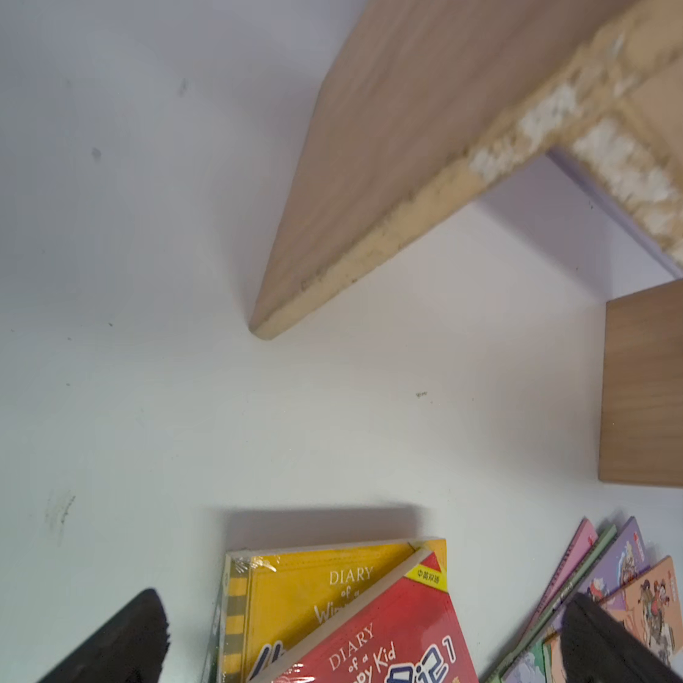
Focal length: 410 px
(1) distance left right from fingers to the yellow-spined book?
A: 4 cm right B: 4 cm left
Solution: B
(2) How far into the scene is the yellow-spined book, counting from the camera?
A: 15 cm B: 23 cm C: 34 cm
Solution: B
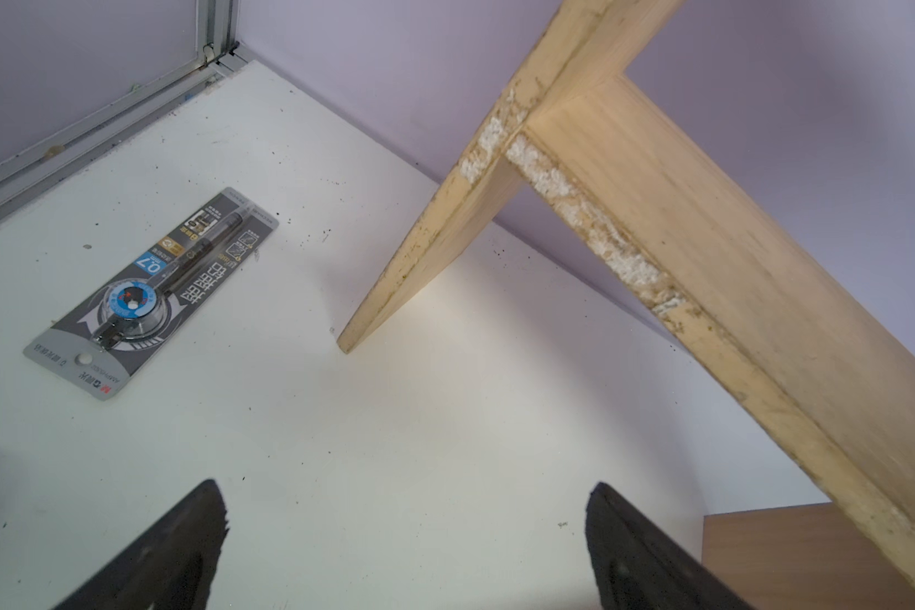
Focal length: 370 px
(3) distance left right from fingers to the grey pen pack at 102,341?
A: 19 cm right B: 19 cm left
Solution: B
(4) How far into the scene is the grey pen pack, counting from the camera?
A: 51 cm B: 24 cm C: 112 cm D: 11 cm
Solution: B
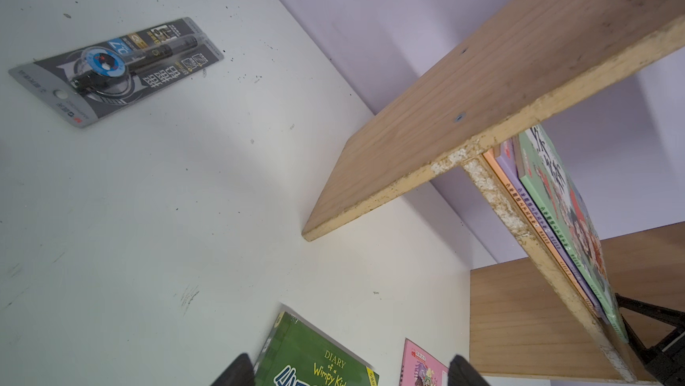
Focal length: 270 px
(5) distance left right from fingers to the green cartoon book at 316,385?
A: 4 cm right B: 4 cm left
Solution: B
(6) How far into the scene is the purple book at 506,159, counting from the camera?
A: 19 cm B: 41 cm C: 9 cm
Solution: A
